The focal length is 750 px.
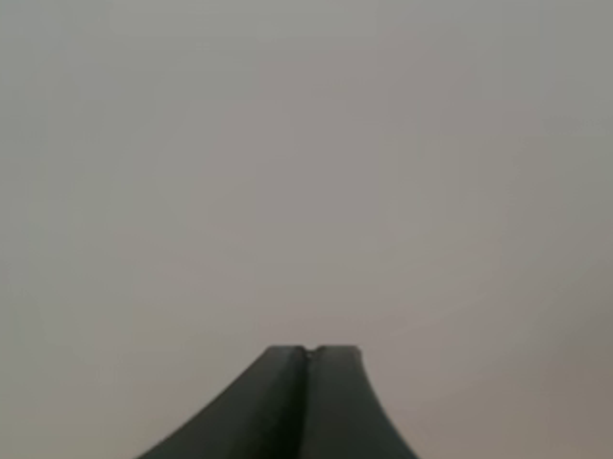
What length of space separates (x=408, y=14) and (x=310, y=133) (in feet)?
0.23

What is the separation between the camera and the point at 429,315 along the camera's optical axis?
0.41 meters

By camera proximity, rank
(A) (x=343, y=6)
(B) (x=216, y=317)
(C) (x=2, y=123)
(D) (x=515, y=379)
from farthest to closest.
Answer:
(D) (x=515, y=379) → (B) (x=216, y=317) → (C) (x=2, y=123) → (A) (x=343, y=6)

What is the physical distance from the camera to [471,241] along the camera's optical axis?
37.2 cm

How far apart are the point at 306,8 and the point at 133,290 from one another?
0.17 m

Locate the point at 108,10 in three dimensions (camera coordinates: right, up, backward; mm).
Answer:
(-76, 85, -295)

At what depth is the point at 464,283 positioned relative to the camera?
391mm

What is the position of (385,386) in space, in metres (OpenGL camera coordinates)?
(0.047, -0.092, -0.441)

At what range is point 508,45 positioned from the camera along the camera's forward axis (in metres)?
0.30

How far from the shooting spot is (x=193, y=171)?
0.34 metres

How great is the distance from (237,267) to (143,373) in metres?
0.10

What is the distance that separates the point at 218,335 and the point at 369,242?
100 millimetres

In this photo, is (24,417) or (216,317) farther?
(24,417)

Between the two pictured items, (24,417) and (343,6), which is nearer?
(343,6)

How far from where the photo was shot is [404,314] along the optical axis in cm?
40.4

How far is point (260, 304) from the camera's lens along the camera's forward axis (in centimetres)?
39.7

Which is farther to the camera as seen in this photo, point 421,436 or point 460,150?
point 421,436

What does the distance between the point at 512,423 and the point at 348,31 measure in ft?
0.94

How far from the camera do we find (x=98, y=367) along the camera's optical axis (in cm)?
42.4

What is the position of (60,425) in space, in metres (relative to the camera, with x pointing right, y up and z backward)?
(-0.141, -0.113, -0.456)

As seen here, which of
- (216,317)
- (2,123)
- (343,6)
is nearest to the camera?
(343,6)

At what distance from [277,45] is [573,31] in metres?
0.12

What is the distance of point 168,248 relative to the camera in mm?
371
